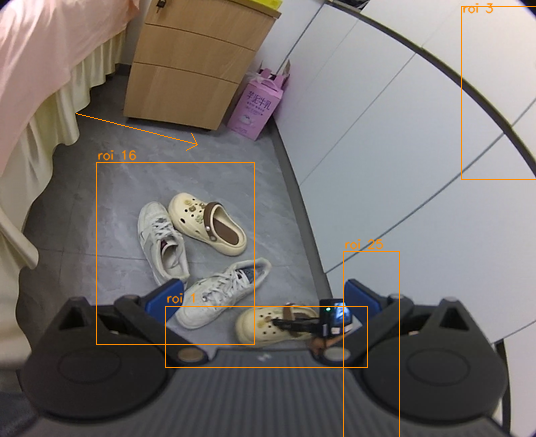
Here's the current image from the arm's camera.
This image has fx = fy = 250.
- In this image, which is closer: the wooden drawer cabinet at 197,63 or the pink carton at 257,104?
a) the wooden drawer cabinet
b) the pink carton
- a
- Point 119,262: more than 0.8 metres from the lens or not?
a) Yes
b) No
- b
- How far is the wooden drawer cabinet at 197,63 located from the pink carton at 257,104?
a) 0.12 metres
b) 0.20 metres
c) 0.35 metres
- c
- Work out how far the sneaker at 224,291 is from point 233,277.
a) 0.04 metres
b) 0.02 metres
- a
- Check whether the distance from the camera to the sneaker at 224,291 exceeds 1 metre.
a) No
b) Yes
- a
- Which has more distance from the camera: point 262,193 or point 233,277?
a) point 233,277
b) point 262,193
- b
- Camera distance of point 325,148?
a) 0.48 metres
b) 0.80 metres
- b
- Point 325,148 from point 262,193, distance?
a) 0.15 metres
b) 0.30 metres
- b
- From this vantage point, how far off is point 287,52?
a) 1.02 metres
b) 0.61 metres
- a
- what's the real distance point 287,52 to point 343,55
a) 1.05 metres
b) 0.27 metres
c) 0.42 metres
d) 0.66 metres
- c
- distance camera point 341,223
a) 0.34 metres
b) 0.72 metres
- b
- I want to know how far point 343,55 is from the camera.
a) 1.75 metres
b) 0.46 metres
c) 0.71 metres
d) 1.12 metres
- c
